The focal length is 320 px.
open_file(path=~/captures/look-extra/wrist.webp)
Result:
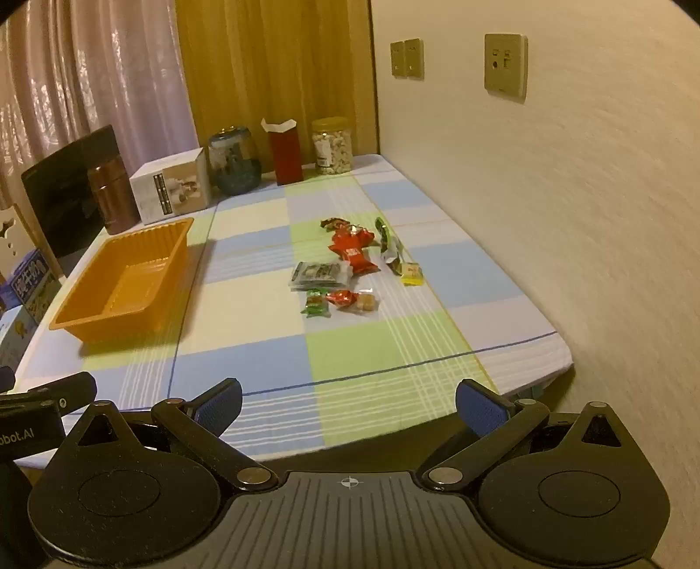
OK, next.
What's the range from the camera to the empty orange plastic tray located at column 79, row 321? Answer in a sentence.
The distance from the camera to the empty orange plastic tray located at column 79, row 321 is 34.2 cm.
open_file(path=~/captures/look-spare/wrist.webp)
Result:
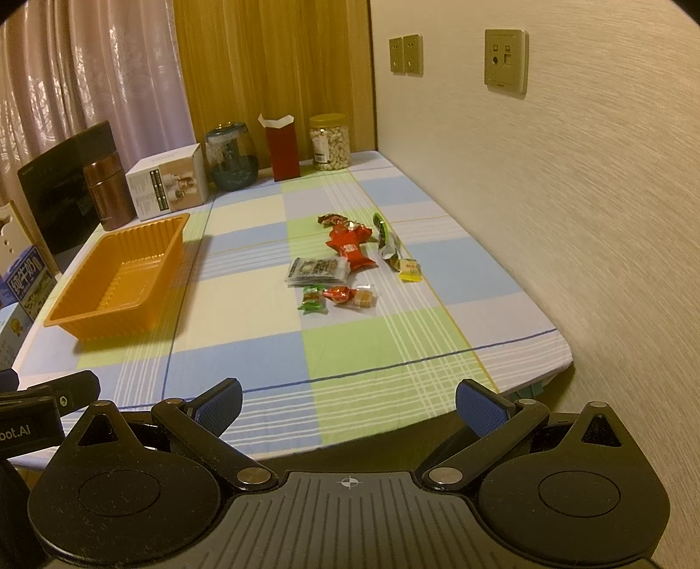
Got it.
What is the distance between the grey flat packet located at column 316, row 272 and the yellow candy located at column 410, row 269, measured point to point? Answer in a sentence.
The distance of the grey flat packet located at column 316, row 272 from the yellow candy located at column 410, row 269 is about 12.4 cm.
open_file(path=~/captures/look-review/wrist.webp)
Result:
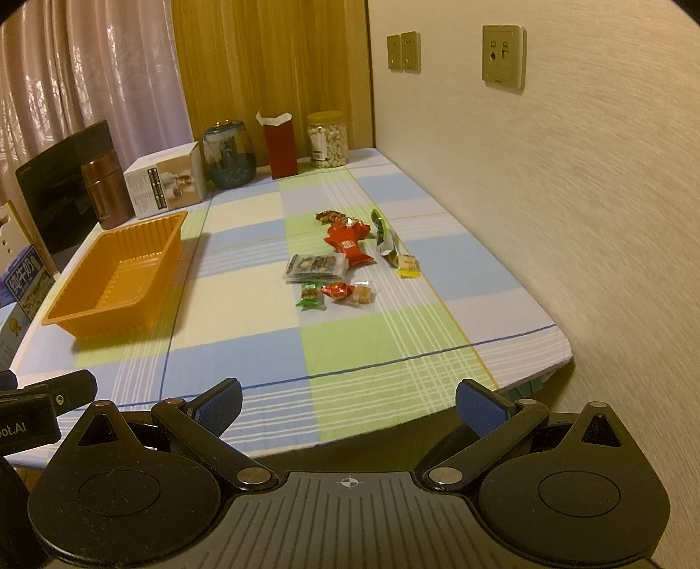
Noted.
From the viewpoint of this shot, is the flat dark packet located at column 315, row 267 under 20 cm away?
no
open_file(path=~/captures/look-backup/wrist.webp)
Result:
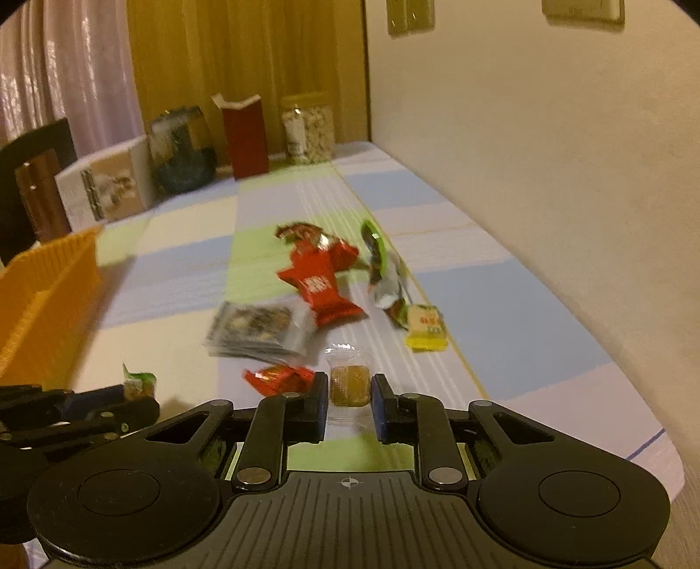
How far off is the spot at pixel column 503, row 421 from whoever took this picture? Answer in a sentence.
The depth at the spot at pixel column 503, row 421 is 7.8 cm.
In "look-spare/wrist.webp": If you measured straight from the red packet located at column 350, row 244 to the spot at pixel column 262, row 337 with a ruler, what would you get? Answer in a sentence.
The actual distance between the red packet located at column 350, row 244 and the spot at pixel column 262, row 337 is close to 18.4 cm.
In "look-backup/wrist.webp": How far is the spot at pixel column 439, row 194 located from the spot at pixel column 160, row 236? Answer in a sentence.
The spot at pixel column 439, row 194 and the spot at pixel column 160, row 236 are 41.2 cm apart.
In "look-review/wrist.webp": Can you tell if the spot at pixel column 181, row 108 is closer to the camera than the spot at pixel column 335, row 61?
no
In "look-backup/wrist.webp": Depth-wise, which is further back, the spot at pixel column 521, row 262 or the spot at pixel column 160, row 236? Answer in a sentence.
In terms of distance to the camera, between the spot at pixel column 521, row 262 and the spot at pixel column 160, row 236 the larger belongs to the spot at pixel column 160, row 236.
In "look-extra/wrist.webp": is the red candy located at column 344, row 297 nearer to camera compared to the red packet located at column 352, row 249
yes
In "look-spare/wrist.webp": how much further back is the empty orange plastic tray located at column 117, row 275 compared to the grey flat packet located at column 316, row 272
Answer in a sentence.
From the camera, the empty orange plastic tray located at column 117, row 275 is more distant than the grey flat packet located at column 316, row 272 by 9.0 cm.
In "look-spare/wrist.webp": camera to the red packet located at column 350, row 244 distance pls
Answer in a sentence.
The red packet located at column 350, row 244 has a depth from the camera of 46.5 cm.
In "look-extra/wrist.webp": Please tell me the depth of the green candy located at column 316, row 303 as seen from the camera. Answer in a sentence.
The green candy located at column 316, row 303 lies at roughly 40.5 cm from the camera.
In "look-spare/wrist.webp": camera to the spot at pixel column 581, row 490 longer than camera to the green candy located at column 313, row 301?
no
